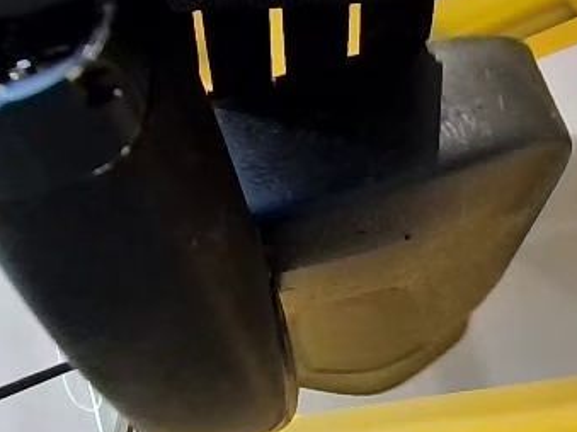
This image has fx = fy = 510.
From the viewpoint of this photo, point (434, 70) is 95 millimeters away.
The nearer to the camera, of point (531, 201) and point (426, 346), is point (531, 201).
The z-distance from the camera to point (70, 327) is 66 millimeters.
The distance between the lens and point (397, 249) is 89 millimeters.
